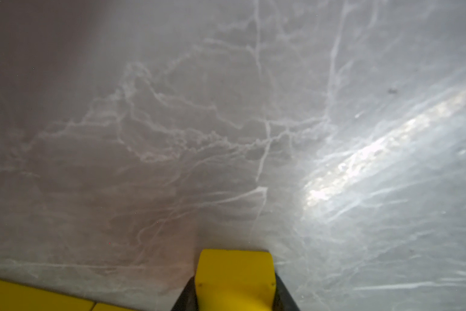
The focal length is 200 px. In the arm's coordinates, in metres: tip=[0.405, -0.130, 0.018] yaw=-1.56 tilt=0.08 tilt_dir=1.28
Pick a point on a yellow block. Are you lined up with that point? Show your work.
Yellow block: at (234, 275)
Where the gripper would land: (235, 287)
Gap right in the image ≈ 0.000 m
Gap up in the image ≈ 0.018 m
Image right, in the arm's axes = (cos(yaw), sin(yaw)) = (cos(-1.56), sin(-1.56)) = (0.011, -1.000)
Image up, in the arm's axes = (-sin(yaw), cos(yaw)) = (1.000, 0.011)
Move = gap right · image right + gap up · image up = 0.000 · (0.011, -1.000) + 0.018 · (1.000, 0.011) = (0.018, 0.000) m
New position = tip + move = (0.405, -0.130) + (0.018, 0.000) = (0.423, -0.130) m
Length of the move = √(0.018² + 0.000²) = 0.018 m
Lined up (within 0.02 m)? 0.018 < 0.02, so yes
